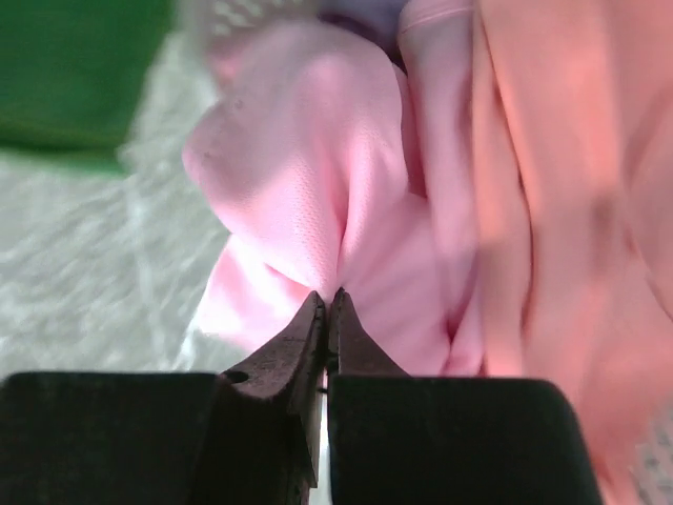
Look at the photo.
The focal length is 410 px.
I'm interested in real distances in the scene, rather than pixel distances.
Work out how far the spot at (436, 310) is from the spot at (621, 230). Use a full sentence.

A straight line from the spot at (436, 310) to the spot at (621, 230) would be 9.1 cm long.

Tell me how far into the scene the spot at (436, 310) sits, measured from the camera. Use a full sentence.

Measured from the camera, the spot at (436, 310) is 18.4 cm away.

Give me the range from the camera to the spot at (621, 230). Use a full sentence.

The camera is separated from the spot at (621, 230) by 18.4 cm.

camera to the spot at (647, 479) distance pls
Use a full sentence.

The range from the camera to the spot at (647, 479) is 21.2 cm.

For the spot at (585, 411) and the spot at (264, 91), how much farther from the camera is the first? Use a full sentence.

Measured from the camera, the spot at (585, 411) sits behind the spot at (264, 91) by 4.6 cm.

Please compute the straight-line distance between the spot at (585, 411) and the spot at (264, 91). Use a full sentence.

The distance separating the spot at (585, 411) and the spot at (264, 91) is roughly 21.6 cm.

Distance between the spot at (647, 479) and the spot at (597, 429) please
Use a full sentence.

The spot at (647, 479) and the spot at (597, 429) are 3.8 cm apart.

